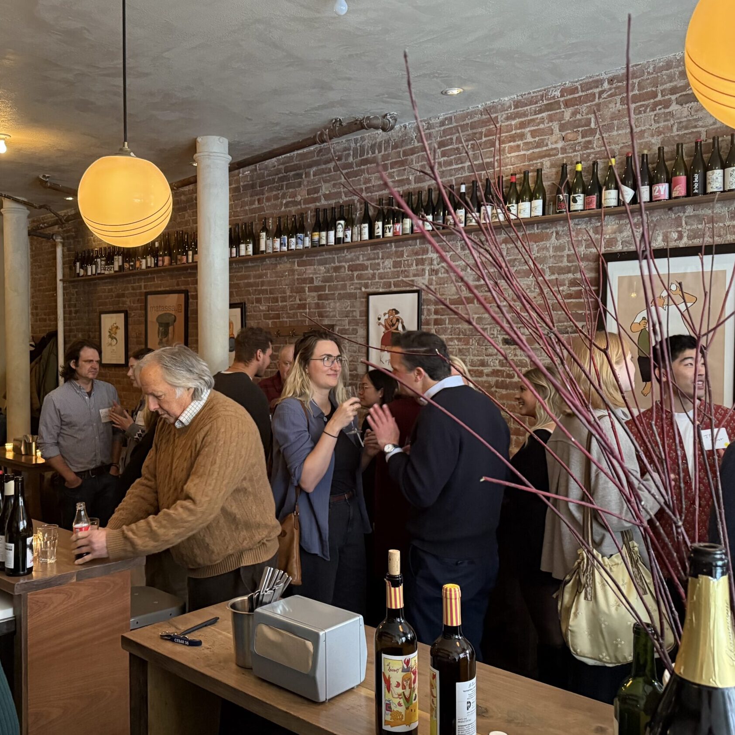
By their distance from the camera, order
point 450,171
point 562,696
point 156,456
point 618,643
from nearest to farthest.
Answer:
point 562,696
point 618,643
point 156,456
point 450,171

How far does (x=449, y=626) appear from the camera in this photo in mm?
1200

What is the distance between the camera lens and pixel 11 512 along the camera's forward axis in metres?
2.49

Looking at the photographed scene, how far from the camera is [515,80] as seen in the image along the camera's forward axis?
4.21 meters

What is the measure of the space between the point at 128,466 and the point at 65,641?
3.44ft

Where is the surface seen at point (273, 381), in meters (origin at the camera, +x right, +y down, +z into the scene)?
(-0.66, 0.10, 4.99)

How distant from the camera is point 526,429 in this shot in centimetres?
70

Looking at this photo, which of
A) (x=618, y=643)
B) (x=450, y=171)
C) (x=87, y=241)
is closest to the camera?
(x=618, y=643)

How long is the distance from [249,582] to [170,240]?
16.8 feet

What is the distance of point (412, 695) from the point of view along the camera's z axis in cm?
132

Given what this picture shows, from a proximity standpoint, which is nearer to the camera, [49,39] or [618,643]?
[618,643]

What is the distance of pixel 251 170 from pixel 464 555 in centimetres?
449

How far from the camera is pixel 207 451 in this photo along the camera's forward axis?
94.2 inches

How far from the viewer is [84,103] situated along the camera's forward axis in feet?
15.6

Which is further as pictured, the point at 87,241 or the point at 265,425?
the point at 87,241

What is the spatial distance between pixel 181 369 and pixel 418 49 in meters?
2.33

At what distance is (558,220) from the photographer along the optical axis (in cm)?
420

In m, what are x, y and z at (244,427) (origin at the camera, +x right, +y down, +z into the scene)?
(-0.44, 0.21, 2.51)

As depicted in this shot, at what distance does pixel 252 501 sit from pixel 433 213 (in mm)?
3010

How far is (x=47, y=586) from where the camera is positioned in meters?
2.42

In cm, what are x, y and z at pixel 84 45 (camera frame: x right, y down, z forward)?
(-153, -174, 380)

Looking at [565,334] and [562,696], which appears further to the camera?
[565,334]

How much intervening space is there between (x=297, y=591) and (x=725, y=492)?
2013 millimetres
